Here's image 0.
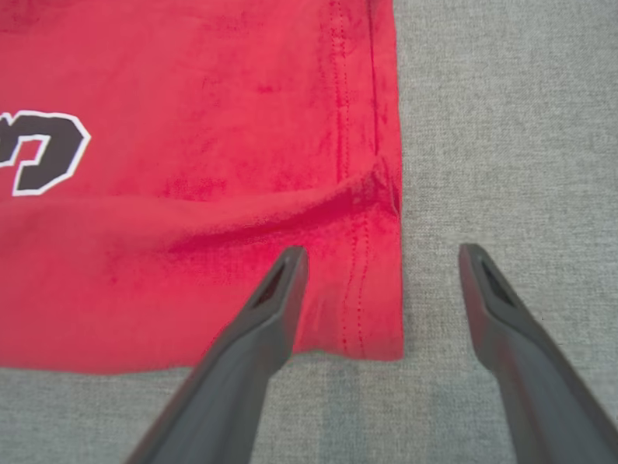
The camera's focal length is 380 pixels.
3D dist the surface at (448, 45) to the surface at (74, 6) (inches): 8.1
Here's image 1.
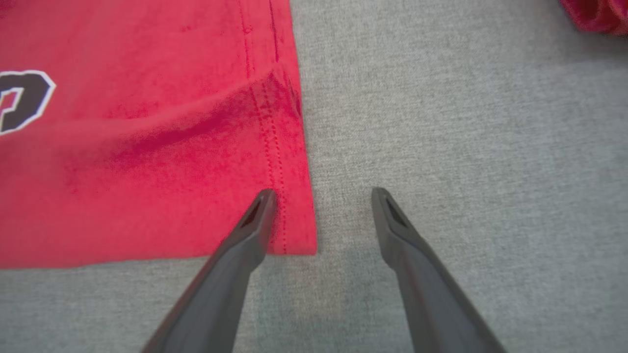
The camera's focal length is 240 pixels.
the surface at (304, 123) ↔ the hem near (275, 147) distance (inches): 0.7
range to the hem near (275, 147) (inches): 4.6
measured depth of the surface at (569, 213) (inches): 3.9
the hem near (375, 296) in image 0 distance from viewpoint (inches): 5.5
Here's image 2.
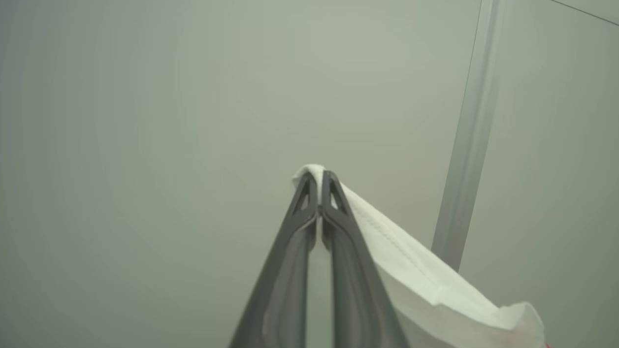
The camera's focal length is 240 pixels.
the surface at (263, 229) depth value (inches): 18.1
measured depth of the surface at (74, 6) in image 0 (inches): 8.9
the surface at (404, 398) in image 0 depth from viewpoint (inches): 5.3
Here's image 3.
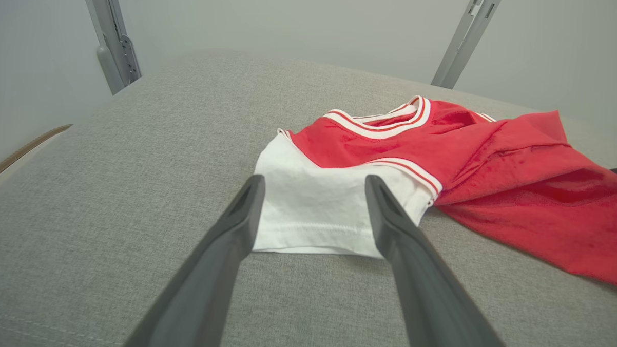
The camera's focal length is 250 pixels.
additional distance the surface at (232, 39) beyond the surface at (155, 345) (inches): 27.0
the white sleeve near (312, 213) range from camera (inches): 7.5
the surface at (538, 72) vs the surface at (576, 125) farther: surface at (538, 72)
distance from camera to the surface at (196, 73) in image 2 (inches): 16.4
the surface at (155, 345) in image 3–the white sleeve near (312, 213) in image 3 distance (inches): 5.7
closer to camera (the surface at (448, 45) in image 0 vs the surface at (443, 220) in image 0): surface at (443, 220) in image 0
